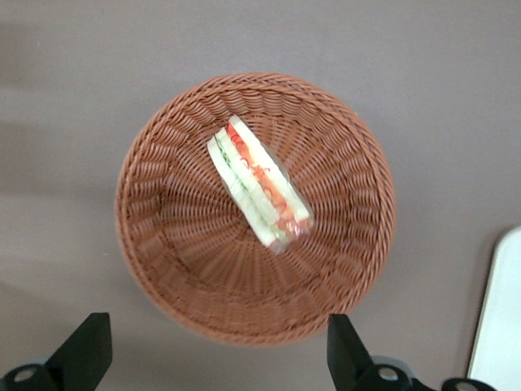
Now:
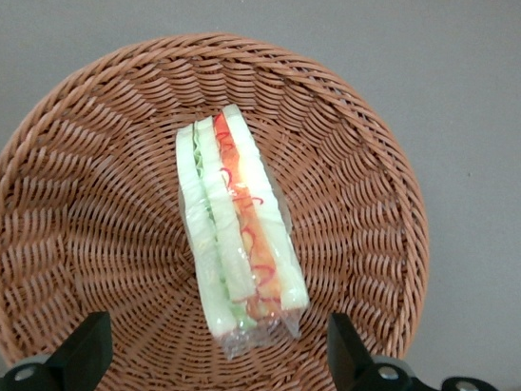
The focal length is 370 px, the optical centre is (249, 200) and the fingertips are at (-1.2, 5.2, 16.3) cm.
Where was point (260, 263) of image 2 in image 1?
[278, 203]
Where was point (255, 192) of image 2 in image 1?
[264, 166]
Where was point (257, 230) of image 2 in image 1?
[271, 186]
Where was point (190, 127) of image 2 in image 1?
[213, 139]
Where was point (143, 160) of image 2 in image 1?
[192, 168]
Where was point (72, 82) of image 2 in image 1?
[139, 139]
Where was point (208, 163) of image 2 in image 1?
[232, 157]
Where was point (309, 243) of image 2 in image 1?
[313, 182]
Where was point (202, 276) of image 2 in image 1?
[250, 220]
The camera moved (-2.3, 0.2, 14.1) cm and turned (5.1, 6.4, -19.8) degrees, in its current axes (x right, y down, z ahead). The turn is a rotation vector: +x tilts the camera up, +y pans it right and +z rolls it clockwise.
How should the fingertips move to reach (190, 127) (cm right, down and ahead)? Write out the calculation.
In image 1: (213, 139)
Lens distortion: small
Without the rotation = (213, 139) rotated by (-5.1, -6.4, 19.8) degrees = (190, 156)
Parallax in y = 156 − 127 = 29 px
Pixels from centre = 156 − 200 = -44 px
Depth = (focal length × move down − pixels from centre × move ahead) ÷ parallax = (370 × 0.2 − (-44) × 14.1) ÷ 29 = (74 − (-620.4)) ÷ 29 = 694.4 ÷ 29 = 23.9 cm
Right of the camera = (x − centre x) × depth ÷ focal length = (190 − 249) × 23.9 ÷ 370 = -3.8 cm
Down from the camera = (y − centre y) × depth ÷ focal length = (127 − 200) × 23.9 ÷ 370 = -4.7 cm
From the fingertips = (right, down, depth) − fingertips = (-3.8, -4.7, 23.9) − (-1.2, 5.2, 16.3) = (-2.6, -9.9, 7.6) cm
If I closed now, would that point be between the fingertips? no
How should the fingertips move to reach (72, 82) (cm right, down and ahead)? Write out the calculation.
In image 1: (139, 139)
Lens distortion: small
Without the rotation = (139, 139) rotated by (-5.1, -6.4, 19.8) degrees = (118, 129)
Parallax in y = 129 − 82 = 47 px
Pixels from centre = 129 − 200 = -71 px
Depth = (focal length × move down − pixels from centre × move ahead) ÷ parallax = (370 × 0.2 − (-71) × 14.1) ÷ 47 = (74 − (-1001.1)) ÷ 47 = 1075.1 ÷ 47 = 22.9 cm
Right of the camera ≈ -11.0 cm
Down from the camera ≈ -7.4 cm
From the fingertips = (right, down, depth) − fingertips = (-11.0, -7.4, 22.9) − (-1.2, 5.2, 16.3) = (-9.8, -12.6, 6.6) cm
If I closed now, would that point be between the fingertips? no
